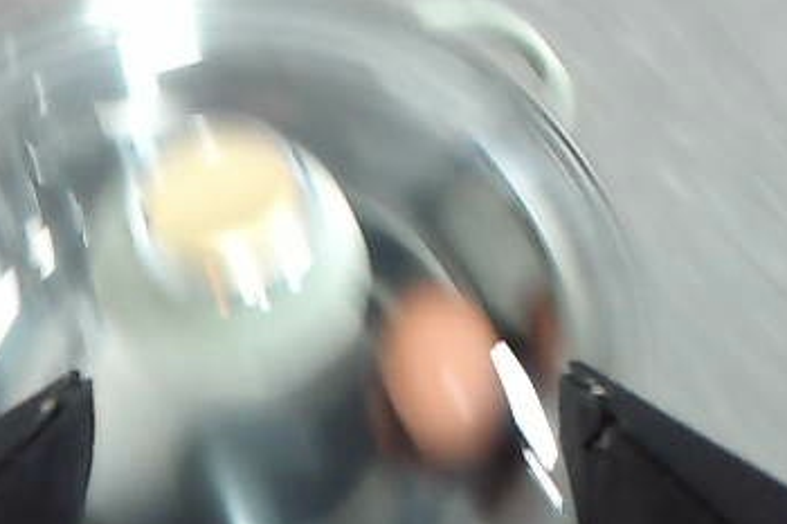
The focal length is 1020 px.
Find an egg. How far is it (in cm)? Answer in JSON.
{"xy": [441, 385], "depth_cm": 33.9}
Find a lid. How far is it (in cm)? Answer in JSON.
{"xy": [318, 248], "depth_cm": 26.1}
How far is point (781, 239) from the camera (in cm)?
46.6
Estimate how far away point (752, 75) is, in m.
0.511
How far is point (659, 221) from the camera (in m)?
0.468
